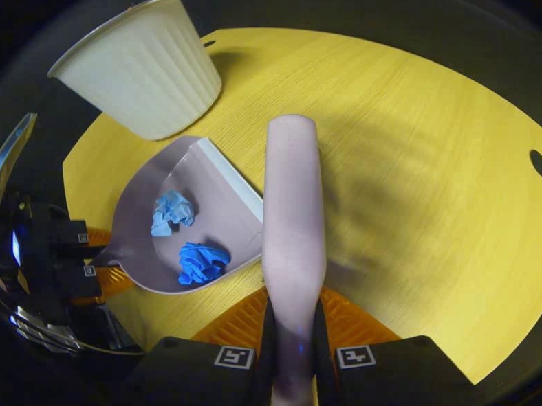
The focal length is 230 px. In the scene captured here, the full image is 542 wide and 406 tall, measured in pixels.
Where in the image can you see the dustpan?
[219,186]

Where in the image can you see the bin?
(144, 76)

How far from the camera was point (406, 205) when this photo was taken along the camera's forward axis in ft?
0.634

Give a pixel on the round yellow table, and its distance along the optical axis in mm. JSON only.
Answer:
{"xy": [432, 193], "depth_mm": 187}

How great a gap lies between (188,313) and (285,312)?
0.183 metres

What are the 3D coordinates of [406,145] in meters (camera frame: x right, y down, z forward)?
(0.149, -0.074, 0.205)

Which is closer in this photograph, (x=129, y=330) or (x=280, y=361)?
(x=280, y=361)

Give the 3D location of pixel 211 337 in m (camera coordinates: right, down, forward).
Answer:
(-0.030, 0.072, 0.084)

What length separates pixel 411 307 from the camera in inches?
6.38

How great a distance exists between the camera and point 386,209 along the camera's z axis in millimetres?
197

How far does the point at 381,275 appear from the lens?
0.182 m

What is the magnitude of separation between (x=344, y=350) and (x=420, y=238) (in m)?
0.171

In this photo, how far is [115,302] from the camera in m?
0.252

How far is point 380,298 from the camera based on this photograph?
175mm

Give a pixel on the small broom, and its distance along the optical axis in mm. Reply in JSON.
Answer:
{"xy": [294, 213], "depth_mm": 115}

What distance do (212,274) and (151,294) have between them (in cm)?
12.6

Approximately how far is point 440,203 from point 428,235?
0.141ft

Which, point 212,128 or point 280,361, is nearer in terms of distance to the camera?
point 280,361

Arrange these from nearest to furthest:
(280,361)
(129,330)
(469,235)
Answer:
(280,361) → (469,235) → (129,330)

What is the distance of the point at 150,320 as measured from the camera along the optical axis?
0.231 meters

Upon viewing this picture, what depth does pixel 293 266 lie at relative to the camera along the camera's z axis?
0.347ft
